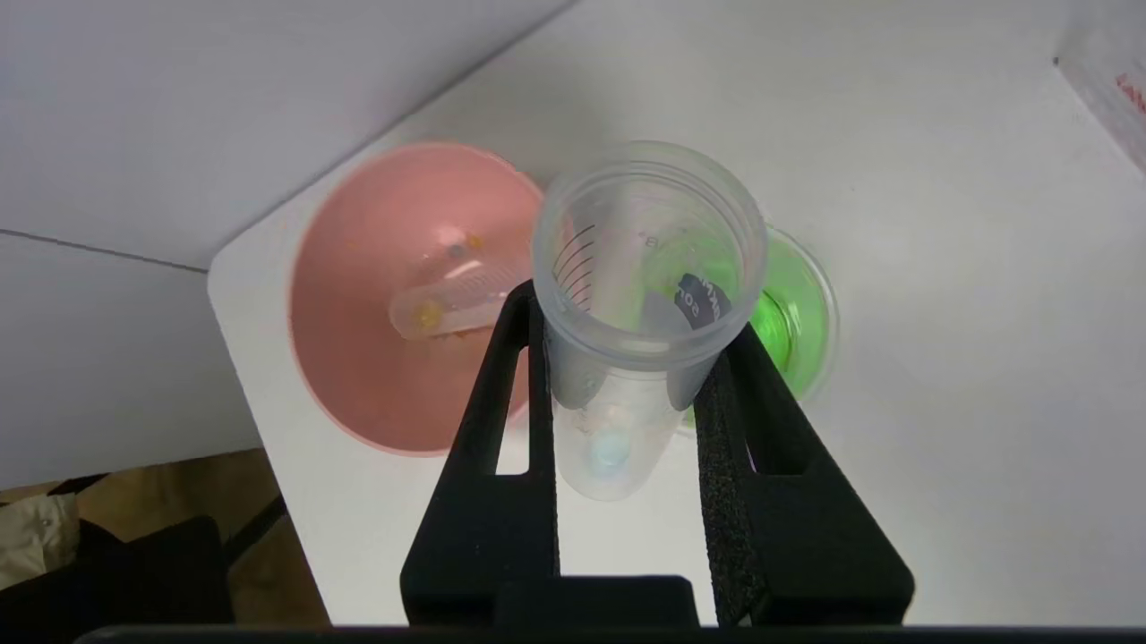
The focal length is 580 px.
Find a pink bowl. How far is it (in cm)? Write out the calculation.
Location: (435, 198)
Endpoints: (342, 428), (456, 144)
Size in the image = sqrt((456 - 342)^2 + (428 - 144)^2) = 306 px
True size ≈ 15.0 cm
Distance from the camera = focal length * true size / size in the image = 580 * 15.0 / 306 = 28.4 cm
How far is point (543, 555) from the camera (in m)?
0.07
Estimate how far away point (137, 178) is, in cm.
30.7
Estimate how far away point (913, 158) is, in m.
0.30
